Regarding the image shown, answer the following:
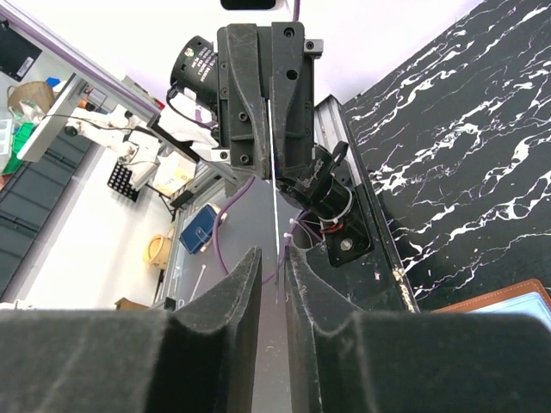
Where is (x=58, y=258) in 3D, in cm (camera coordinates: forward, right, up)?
(209.3, -136.4, -30.4)

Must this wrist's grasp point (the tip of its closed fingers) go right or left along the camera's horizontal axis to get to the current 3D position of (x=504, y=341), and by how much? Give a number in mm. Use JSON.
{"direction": "right", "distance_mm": 23}

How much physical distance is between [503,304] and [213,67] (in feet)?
1.133

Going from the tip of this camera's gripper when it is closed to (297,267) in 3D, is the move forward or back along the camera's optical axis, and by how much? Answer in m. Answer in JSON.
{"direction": "back", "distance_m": 0.035}

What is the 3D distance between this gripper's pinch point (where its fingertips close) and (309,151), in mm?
113

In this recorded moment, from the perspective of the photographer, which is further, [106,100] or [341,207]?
[106,100]

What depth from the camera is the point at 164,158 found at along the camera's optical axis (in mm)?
1029

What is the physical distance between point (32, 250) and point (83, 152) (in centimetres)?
90.6

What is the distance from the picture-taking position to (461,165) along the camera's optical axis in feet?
1.398

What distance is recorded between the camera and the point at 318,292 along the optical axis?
9.2cm

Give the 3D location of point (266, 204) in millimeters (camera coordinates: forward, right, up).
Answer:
(710, -20, 12)

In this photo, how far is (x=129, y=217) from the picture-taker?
8.762ft

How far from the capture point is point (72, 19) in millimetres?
635

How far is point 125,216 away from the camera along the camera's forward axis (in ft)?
8.673

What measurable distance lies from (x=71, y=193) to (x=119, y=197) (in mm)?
370

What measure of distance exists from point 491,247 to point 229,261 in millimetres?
479

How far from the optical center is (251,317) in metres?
0.088

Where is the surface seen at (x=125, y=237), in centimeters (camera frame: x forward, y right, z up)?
(255.6, -114.5, -20.6)

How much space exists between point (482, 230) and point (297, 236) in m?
0.290

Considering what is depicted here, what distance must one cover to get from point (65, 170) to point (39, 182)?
215 millimetres

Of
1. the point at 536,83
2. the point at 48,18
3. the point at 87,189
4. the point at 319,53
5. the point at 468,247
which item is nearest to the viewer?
the point at 319,53

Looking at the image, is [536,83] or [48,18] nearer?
[536,83]

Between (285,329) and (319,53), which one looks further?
(285,329)

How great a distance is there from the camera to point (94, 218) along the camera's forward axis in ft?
7.918

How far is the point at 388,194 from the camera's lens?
1.601ft

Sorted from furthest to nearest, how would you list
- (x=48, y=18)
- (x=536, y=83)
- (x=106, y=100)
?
(x=106, y=100)
(x=48, y=18)
(x=536, y=83)

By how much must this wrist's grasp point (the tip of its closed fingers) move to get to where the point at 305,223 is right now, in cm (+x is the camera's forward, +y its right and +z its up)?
(43.9, 5.2, -0.3)
